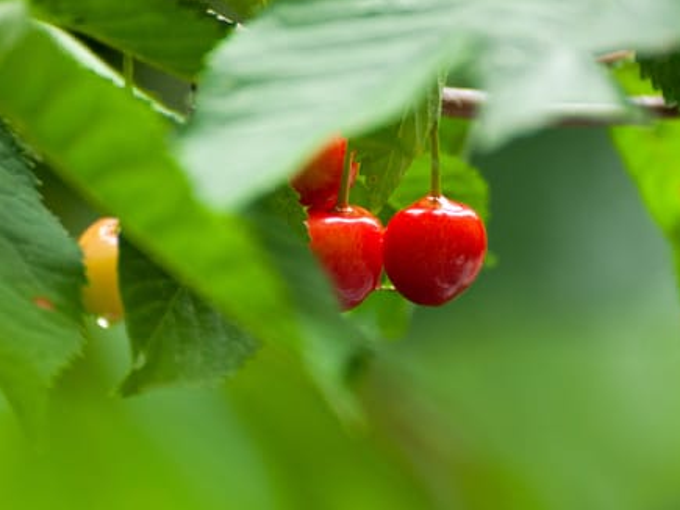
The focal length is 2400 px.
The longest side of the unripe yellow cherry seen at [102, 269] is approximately 2.3 centimetres.
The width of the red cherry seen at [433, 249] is 2.1 centimetres.
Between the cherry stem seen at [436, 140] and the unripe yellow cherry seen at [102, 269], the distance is 8.5 centimetres.
